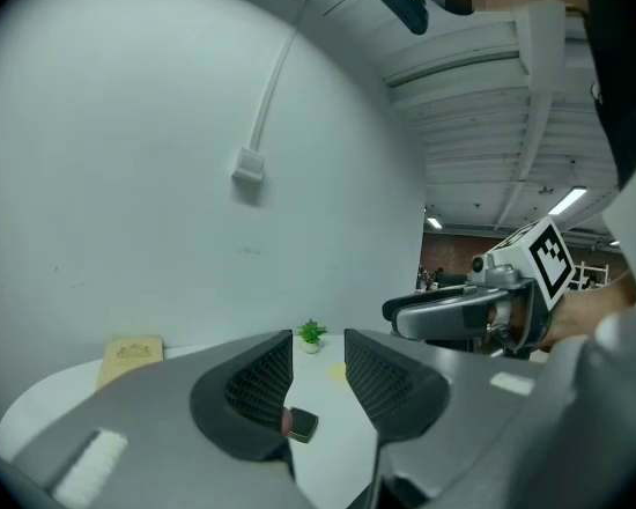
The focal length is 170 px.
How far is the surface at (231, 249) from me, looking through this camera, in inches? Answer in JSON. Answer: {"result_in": 19.9}
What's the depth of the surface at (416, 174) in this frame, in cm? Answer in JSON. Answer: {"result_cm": 152.4}
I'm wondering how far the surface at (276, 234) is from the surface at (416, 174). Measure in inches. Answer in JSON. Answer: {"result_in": 64.8}
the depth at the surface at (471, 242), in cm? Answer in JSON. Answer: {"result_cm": 419.7}
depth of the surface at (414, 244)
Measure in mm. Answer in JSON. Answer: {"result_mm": 1611}
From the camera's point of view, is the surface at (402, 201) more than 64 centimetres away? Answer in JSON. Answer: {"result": true}
